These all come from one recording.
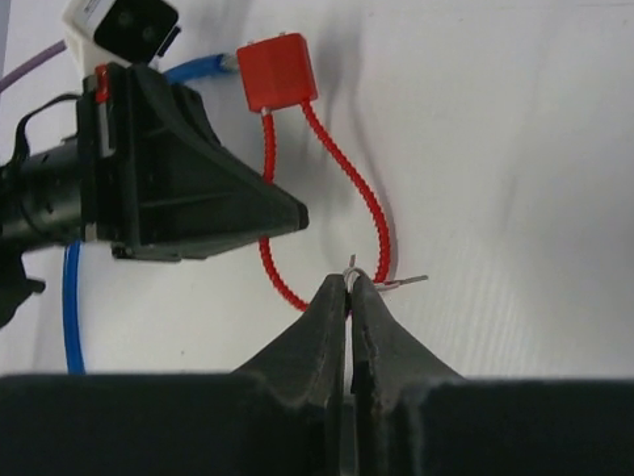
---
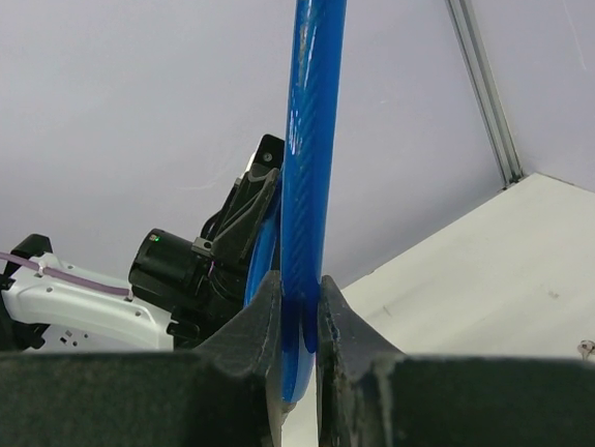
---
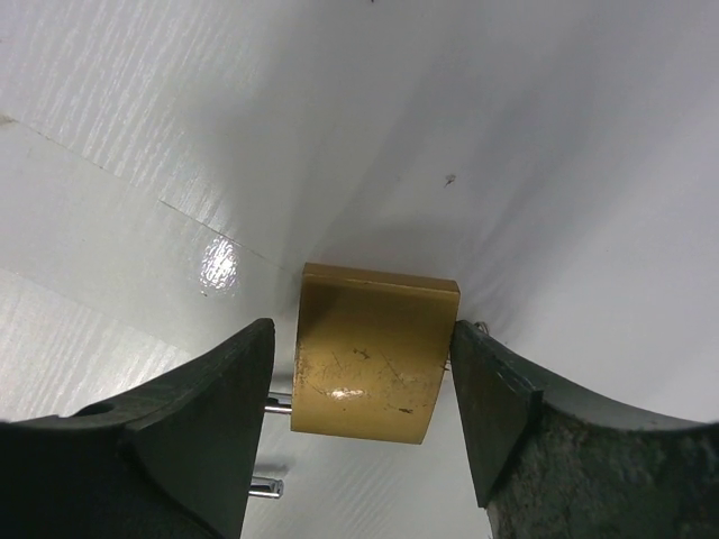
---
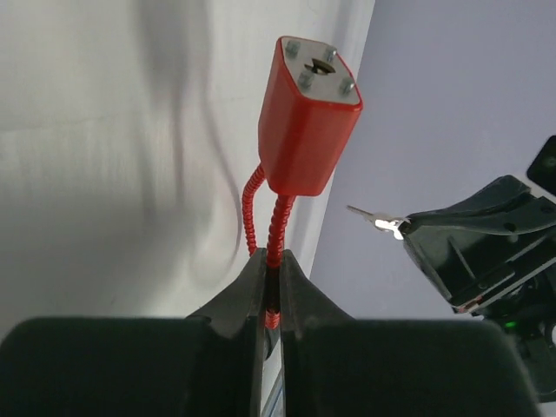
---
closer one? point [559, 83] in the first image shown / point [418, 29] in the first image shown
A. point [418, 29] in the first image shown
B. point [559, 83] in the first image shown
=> B. point [559, 83] in the first image shown
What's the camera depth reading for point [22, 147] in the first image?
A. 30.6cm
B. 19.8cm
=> A. 30.6cm
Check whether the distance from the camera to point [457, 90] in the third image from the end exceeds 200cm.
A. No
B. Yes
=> A. No
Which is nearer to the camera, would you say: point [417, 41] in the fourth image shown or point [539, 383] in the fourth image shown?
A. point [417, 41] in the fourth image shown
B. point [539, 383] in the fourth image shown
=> B. point [539, 383] in the fourth image shown
